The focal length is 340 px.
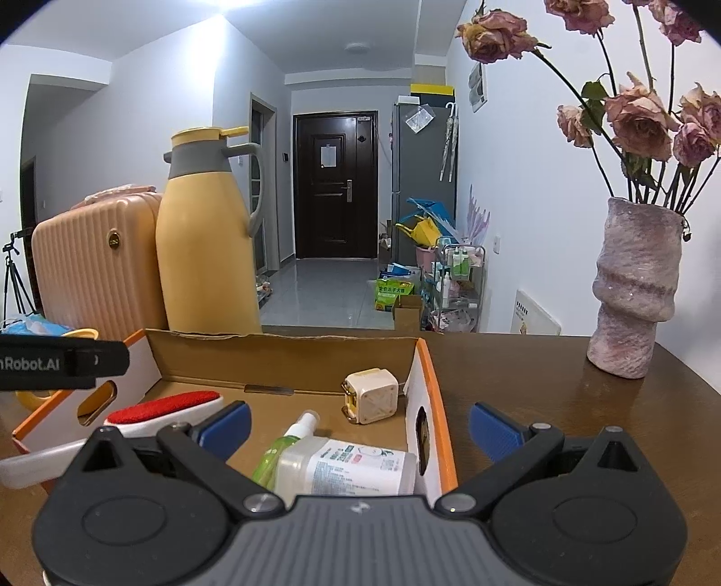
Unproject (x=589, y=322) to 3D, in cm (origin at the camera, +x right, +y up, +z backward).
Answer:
(64.3, 0.8, -79.0)

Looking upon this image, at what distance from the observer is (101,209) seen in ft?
1.13

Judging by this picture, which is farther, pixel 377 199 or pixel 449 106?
pixel 377 199

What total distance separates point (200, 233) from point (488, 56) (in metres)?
0.38

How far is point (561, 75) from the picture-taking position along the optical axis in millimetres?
224

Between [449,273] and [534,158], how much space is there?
87.9 centimetres

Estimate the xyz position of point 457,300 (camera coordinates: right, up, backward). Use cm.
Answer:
(57.6, 14.9, -195.9)

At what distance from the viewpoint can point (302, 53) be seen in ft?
9.46

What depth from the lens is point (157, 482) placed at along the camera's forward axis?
0.180ft

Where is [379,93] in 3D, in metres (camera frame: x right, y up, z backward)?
(0.239, 3.092, -3.682)

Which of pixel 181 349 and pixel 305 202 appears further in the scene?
pixel 305 202

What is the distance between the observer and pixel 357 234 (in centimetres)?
445.2

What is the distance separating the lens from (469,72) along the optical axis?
5.939 feet

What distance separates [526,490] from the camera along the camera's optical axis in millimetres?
56

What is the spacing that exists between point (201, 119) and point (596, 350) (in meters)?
2.92

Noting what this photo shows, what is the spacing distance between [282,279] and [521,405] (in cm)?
363.8

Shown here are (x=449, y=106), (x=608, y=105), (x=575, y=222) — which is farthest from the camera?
(x=449, y=106)

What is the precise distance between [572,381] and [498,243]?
1416mm

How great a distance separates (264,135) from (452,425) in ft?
13.64

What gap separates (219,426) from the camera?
0.10m

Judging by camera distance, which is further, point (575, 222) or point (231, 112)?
point (231, 112)

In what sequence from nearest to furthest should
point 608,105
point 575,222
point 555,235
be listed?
point 608,105 → point 575,222 → point 555,235

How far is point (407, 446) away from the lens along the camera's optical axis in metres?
0.28
